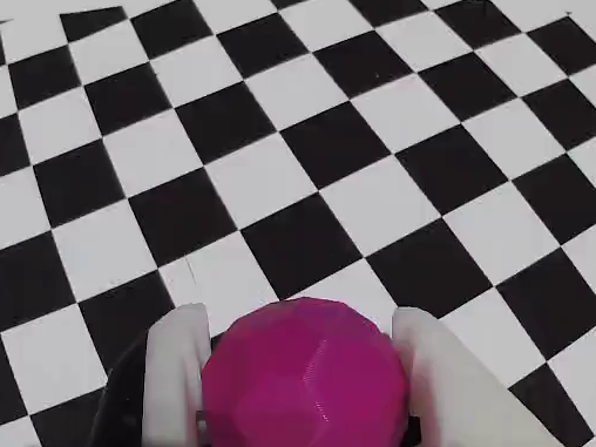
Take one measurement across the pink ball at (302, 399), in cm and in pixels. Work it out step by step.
True size ≈ 3.3 cm
Edges: (206, 416), (407, 382)
Size in the image = √((407 - 206)² + (416 - 382)²) = 204 px
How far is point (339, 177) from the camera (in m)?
0.148
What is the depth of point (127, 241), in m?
0.138
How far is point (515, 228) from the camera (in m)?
0.140
